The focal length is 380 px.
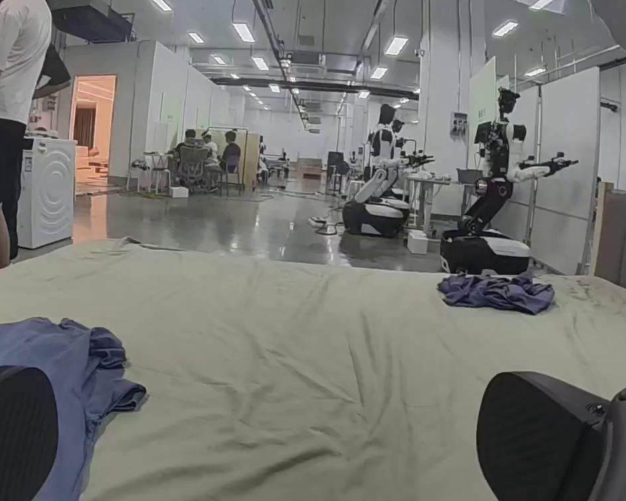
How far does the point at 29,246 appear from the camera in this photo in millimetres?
2255

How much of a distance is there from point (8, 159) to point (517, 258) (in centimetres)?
325.7

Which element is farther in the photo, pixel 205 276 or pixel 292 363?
pixel 205 276

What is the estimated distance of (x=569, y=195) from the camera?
2.874 metres

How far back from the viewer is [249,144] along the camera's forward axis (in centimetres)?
746.2

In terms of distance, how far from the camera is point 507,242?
2782 mm

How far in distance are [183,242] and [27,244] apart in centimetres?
150.6

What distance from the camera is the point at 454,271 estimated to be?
9.444 feet

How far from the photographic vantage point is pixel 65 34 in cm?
590.1

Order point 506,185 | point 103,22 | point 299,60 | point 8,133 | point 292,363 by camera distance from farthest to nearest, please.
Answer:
1. point 299,60
2. point 103,22
3. point 506,185
4. point 8,133
5. point 292,363

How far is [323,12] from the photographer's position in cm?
756.2

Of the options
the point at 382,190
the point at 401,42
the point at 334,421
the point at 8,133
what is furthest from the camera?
the point at 401,42

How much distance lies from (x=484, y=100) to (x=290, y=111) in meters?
4.858

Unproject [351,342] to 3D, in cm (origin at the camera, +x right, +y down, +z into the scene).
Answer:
(7.6, 17.7, 72.0)

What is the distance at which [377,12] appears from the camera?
6.838 meters

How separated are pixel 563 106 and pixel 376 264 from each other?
2286 mm

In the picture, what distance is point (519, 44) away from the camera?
22.996 feet

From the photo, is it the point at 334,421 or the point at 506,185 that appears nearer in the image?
the point at 334,421

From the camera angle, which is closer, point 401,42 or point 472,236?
point 472,236

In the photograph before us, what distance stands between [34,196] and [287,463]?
273.9 cm

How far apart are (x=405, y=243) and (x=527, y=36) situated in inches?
263.55

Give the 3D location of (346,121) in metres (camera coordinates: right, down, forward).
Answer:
(0.778, -2.812, 7.983)

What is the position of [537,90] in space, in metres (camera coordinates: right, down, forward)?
(2.386, -1.544, 3.280)
